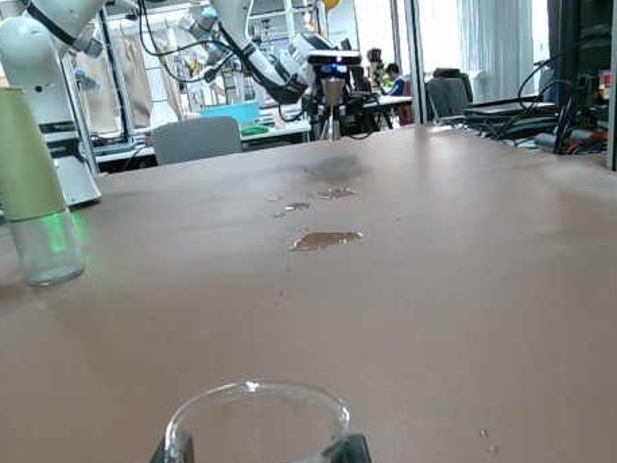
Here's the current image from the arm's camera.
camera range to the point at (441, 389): 30.7 centimetres
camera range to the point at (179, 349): 41.0 centimetres
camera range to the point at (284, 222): 77.1 centimetres
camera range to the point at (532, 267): 46.9 centimetres
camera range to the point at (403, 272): 50.4 centimetres
